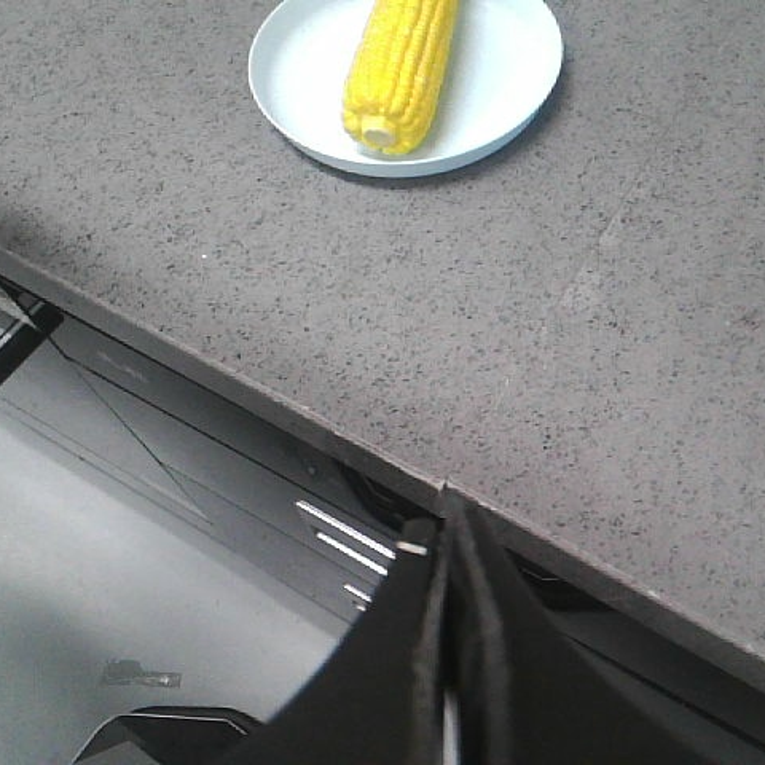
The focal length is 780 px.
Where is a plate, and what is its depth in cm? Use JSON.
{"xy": [509, 47], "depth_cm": 48.4}
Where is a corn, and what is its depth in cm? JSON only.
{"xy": [396, 78], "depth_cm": 41.3}
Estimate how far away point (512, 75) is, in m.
0.471
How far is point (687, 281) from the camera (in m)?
0.394
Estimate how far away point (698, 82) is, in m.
0.468
